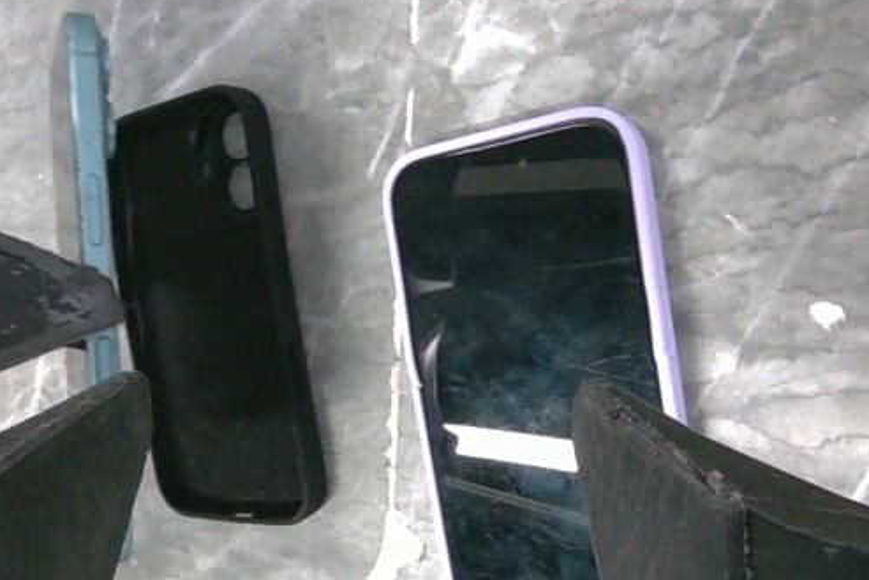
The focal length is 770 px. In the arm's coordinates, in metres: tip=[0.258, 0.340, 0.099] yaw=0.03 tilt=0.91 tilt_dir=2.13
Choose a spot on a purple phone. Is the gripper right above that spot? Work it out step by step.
Purple phone: at (538, 388)
Spot straight below the gripper: (517, 336)
Gap right in the image ≈ 0.006 m
Gap up in the image ≈ -0.014 m
Image right, in the arm's axes = (cos(yaw), sin(yaw)) = (cos(0.03), sin(0.03)) = (1.000, 0.030)
Image up, in the arm's axes = (-sin(yaw), cos(yaw)) = (-0.030, 1.000)
Move = gap right × image right + gap up × image up = 0.006 × (1.000, 0.030) + (-0.014) × (-0.030, 1.000) = (0.006, -0.014) m
New position = tip + move = (0.258, 0.340) + (0.006, -0.014) = (0.264, 0.326) m
Distance to move = √(0.006² + (-0.014)²) = 0.015 m
Lined up (within 0.02 m)? 0.015 < 0.02, so yes
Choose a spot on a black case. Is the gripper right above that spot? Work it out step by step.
Black case: at (221, 300)
Spot straight below the gripper: (517, 336)
Gap right in the image ≈ -0.112 m
Gap up in the image ≈ 0.001 m
Image right, in the arm's axes = (cos(yaw), sin(yaw)) = (cos(0.03), sin(0.03)) = (1.000, 0.030)
Image up, in the arm's axes = (-sin(yaw), cos(yaw)) = (-0.030, 1.000)
Move = gap right × image right + gap up × image up = -0.112 × (1.000, 0.030) + 0.001 × (-0.030, 1.000) = (-0.112, -0.002) m
New position = tip + move = (0.258, 0.340) + (-0.112, -0.002) = (0.146, 0.338) m
Distance to move = √((-0.112)² + (-0.002)²) = 0.112 m
Lined up (within 0.02 m)? 0.112 ≥ 0.02, so no
